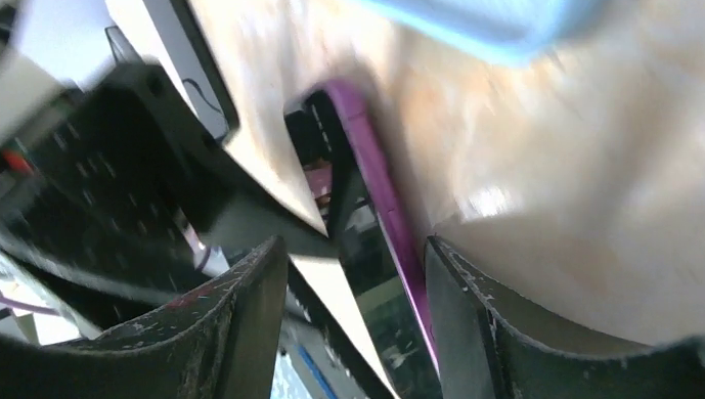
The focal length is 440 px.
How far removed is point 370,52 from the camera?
136mm

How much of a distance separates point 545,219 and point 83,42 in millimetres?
710

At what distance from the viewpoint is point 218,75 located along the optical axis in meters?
0.273

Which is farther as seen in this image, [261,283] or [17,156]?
[17,156]

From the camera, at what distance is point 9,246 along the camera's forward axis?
5.26 inches

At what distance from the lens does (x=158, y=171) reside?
184 millimetres

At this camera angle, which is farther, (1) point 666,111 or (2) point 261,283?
(2) point 261,283

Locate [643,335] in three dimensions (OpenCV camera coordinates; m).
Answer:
(0.064, 0.030, 0.095)

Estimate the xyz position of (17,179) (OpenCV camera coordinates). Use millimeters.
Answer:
(-103, -6, 139)

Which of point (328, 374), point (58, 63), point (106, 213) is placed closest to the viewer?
point (106, 213)

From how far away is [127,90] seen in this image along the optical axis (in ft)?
0.542

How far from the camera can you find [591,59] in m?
0.080

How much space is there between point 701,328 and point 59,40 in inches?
29.24

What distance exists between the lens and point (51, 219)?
0.140m

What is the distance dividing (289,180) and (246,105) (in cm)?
5.2

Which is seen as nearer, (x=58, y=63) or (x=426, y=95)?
(x=426, y=95)

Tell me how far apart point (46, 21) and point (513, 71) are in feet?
2.260

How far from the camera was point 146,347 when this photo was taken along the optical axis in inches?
2.46

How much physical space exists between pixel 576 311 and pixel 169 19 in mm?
288

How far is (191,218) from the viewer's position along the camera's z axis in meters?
0.199

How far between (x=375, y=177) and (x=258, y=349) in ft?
0.223

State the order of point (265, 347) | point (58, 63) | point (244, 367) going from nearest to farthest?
1. point (244, 367)
2. point (265, 347)
3. point (58, 63)

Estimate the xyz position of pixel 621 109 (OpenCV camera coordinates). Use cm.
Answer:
(5.0, -1.7, 7.9)
